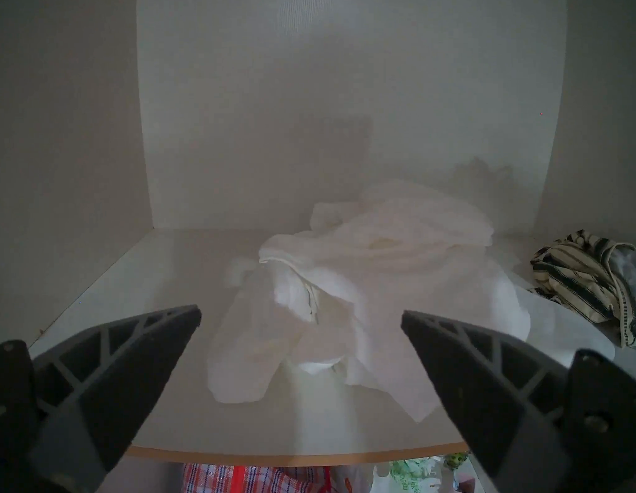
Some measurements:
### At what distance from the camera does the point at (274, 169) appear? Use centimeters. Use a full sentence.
In this image, the depth of the point at (274, 169) is roughly 64.8 centimeters.

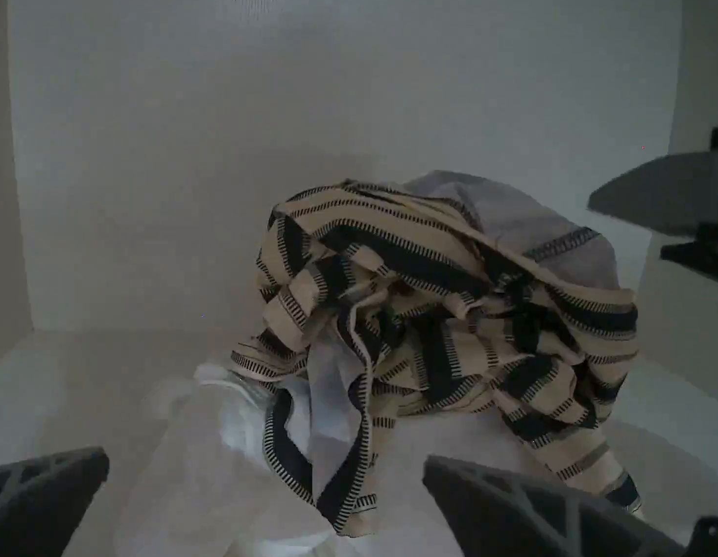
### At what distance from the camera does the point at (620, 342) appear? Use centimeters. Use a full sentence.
In this image, the depth of the point at (620, 342) is roughly 25.6 centimeters.

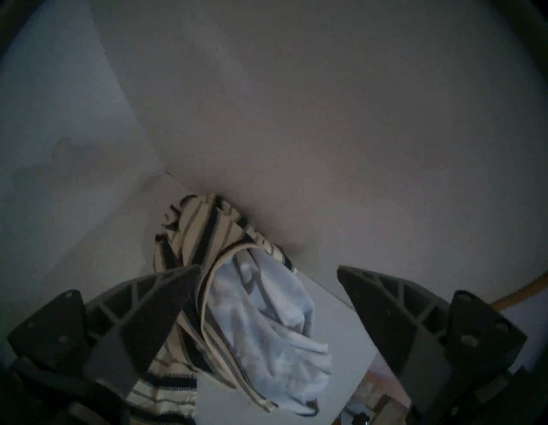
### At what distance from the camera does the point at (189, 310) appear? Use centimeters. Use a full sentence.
In this image, the depth of the point at (189, 310) is roughly 21.9 centimeters.

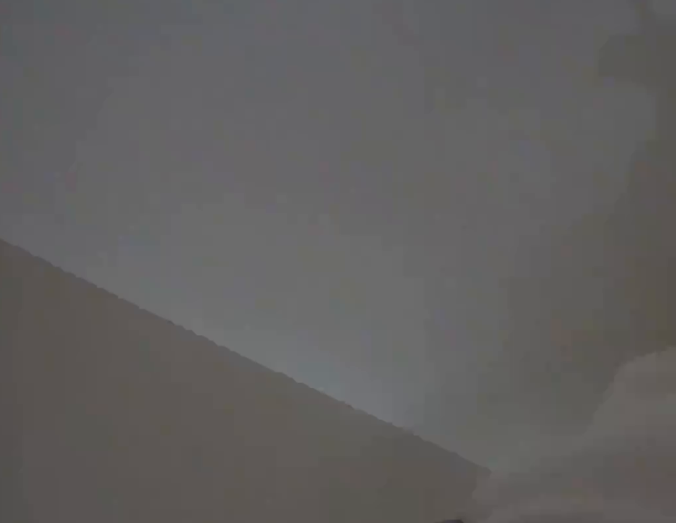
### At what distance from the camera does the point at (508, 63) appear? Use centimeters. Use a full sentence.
In this image, the depth of the point at (508, 63) is roughly 37.0 centimeters.

